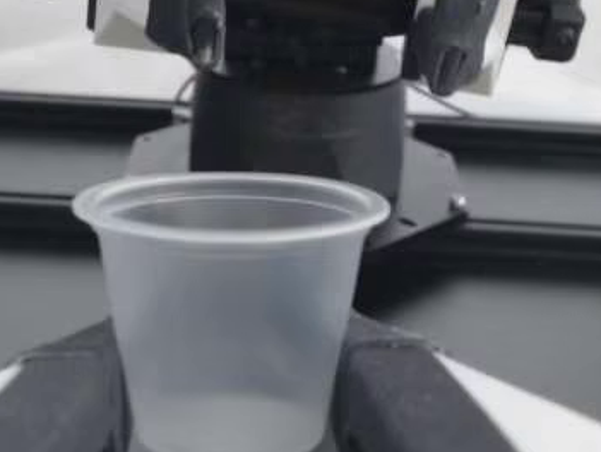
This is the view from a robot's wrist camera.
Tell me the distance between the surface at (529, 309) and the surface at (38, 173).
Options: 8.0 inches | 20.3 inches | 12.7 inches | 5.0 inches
12.7 inches

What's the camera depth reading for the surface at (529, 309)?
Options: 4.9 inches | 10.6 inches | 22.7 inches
22.7 inches

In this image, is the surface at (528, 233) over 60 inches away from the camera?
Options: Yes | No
No

